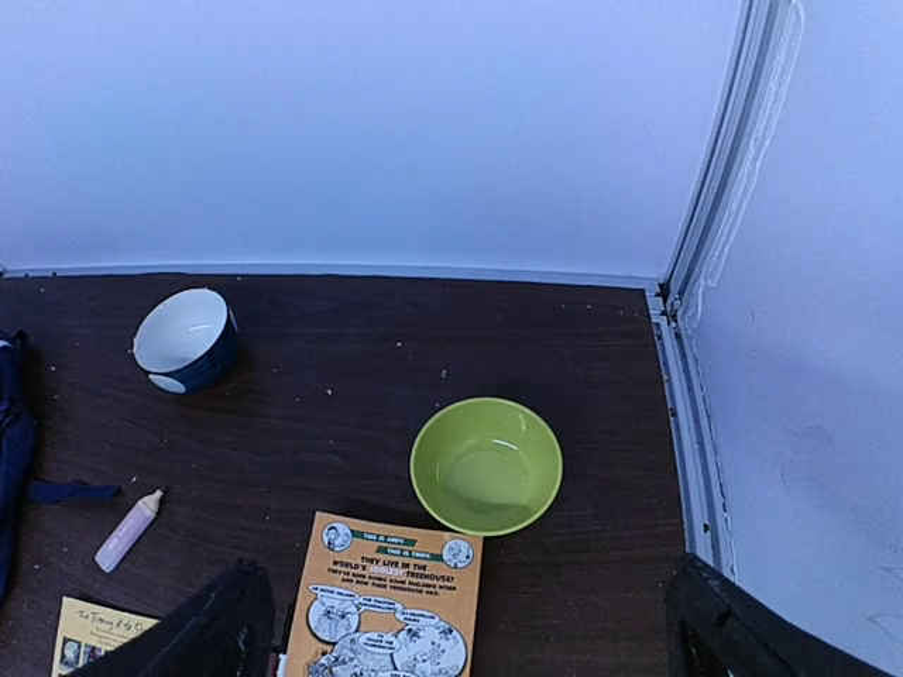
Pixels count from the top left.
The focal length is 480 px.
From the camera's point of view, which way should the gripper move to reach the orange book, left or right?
Left.
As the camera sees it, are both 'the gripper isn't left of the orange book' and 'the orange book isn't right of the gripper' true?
Yes.
